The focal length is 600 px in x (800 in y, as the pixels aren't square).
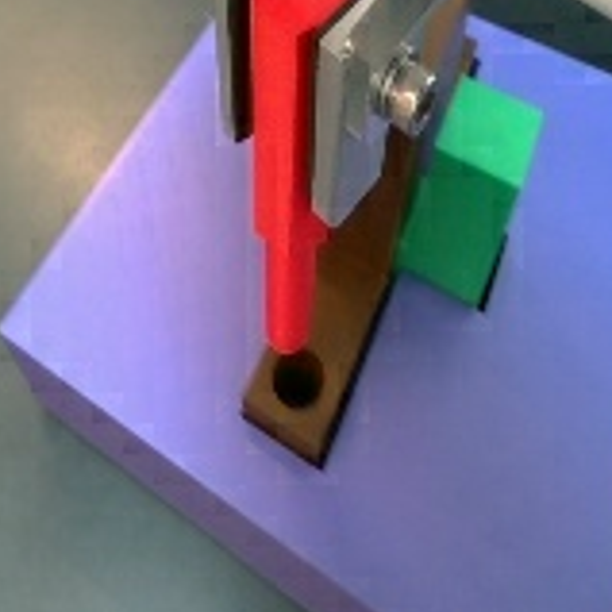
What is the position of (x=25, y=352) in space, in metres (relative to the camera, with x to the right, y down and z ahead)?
(-0.109, 0.013, 0.226)

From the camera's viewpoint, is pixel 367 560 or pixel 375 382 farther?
pixel 375 382

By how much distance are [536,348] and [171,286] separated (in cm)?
14.4

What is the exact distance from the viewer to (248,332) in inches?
9.20

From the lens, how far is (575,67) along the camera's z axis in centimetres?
30.3

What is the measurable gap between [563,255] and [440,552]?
0.112m

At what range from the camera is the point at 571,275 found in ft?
0.827

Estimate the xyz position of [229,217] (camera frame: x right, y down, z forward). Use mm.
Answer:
(-33, -29, 256)

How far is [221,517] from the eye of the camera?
223 mm

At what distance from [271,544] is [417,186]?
10.9cm

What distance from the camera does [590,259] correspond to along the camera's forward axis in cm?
25.5

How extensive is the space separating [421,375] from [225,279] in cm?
8.2

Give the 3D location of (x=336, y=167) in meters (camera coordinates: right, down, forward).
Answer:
(0.007, -0.023, 0.130)

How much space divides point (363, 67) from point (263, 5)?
0.025m

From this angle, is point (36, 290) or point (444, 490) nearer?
point (444, 490)

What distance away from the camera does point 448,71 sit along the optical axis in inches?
7.95

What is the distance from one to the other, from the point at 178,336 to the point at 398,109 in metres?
0.140

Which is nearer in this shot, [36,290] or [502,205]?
[502,205]

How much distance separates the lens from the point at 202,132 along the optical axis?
10.81 inches

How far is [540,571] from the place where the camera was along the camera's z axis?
0.204 meters

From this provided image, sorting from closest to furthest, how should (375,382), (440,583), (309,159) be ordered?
(309,159) < (440,583) < (375,382)

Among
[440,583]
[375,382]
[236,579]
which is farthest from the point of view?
[236,579]

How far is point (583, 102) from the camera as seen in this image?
0.293 meters
